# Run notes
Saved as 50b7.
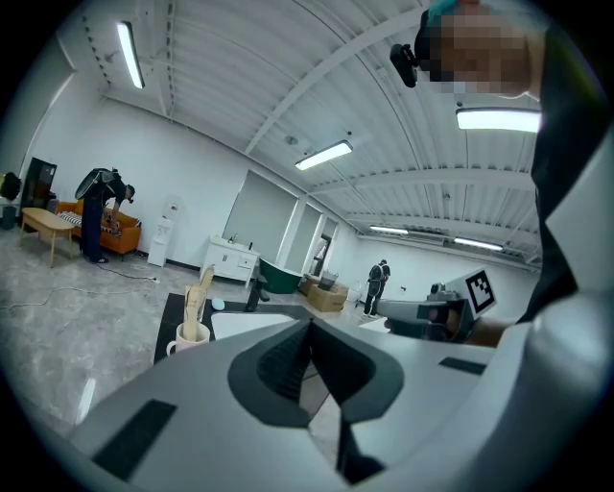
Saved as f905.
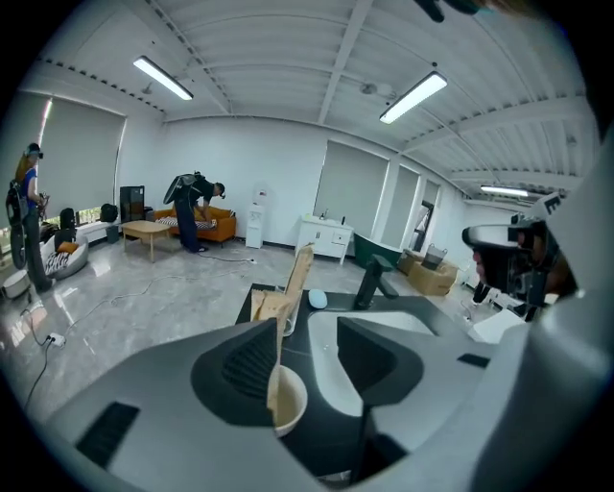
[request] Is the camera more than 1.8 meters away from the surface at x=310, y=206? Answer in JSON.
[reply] {"value": true}
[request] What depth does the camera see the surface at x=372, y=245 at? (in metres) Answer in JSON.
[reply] {"value_m": 2.70}
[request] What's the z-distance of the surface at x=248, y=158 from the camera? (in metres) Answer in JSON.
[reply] {"value_m": 2.58}
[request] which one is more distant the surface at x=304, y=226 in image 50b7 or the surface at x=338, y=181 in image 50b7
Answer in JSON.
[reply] {"value": "surface at x=304, y=226 in image 50b7"}
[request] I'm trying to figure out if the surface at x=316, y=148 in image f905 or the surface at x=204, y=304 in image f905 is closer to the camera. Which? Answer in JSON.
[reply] {"value": "surface at x=204, y=304 in image f905"}
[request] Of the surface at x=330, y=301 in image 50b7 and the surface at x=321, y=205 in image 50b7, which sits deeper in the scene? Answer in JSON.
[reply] {"value": "surface at x=321, y=205 in image 50b7"}
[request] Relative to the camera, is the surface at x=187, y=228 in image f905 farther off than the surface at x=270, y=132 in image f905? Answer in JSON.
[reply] {"value": false}
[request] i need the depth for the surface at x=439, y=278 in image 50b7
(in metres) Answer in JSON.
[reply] {"value_m": 3.29}
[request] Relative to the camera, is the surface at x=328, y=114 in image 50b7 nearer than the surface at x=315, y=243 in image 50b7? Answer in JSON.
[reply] {"value": true}
